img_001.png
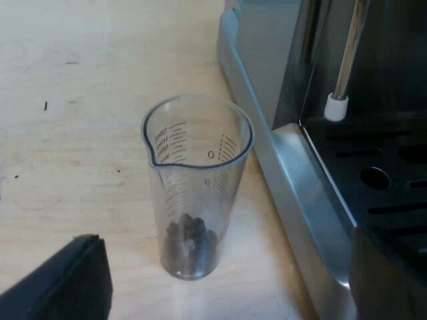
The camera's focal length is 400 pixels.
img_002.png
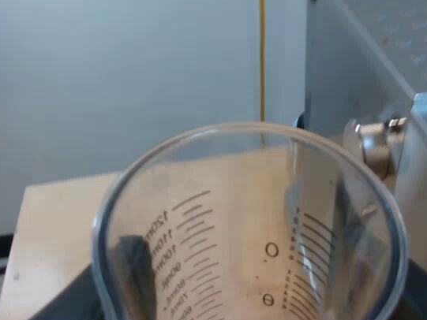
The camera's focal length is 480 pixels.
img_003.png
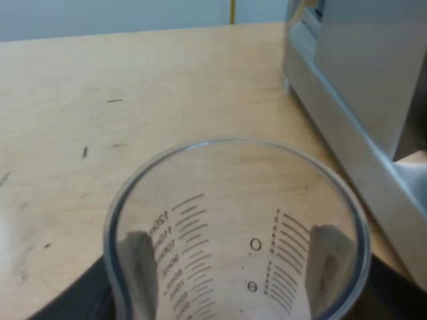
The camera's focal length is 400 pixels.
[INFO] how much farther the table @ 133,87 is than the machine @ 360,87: 5.3 inches
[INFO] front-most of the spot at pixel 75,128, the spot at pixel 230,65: the spot at pixel 75,128
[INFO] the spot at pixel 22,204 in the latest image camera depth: 9.9 inches
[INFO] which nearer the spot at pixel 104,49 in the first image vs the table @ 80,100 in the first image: the table @ 80,100 in the first image
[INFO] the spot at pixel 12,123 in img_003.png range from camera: 12.5 inches
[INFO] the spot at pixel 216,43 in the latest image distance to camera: 17.0 inches
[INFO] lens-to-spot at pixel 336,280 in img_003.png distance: 3.7 inches
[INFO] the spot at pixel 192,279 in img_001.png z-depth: 10.1 inches
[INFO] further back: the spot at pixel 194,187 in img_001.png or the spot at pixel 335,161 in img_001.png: the spot at pixel 335,161 in img_001.png
